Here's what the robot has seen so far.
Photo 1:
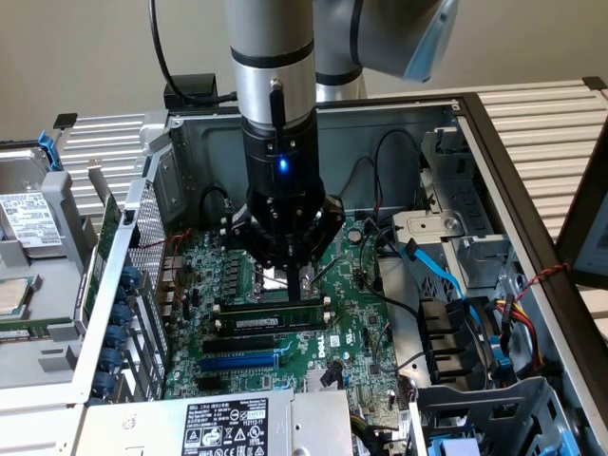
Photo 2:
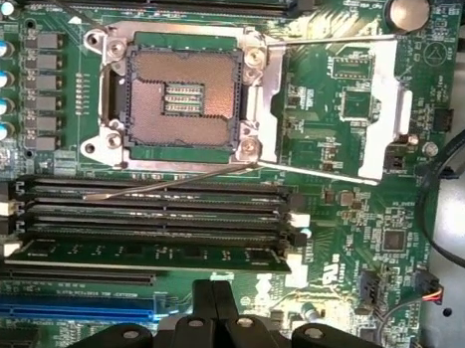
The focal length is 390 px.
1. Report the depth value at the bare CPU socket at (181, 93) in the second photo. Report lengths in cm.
20
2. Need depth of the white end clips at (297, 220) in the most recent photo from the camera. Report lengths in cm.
20
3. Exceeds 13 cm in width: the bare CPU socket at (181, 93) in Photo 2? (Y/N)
N.
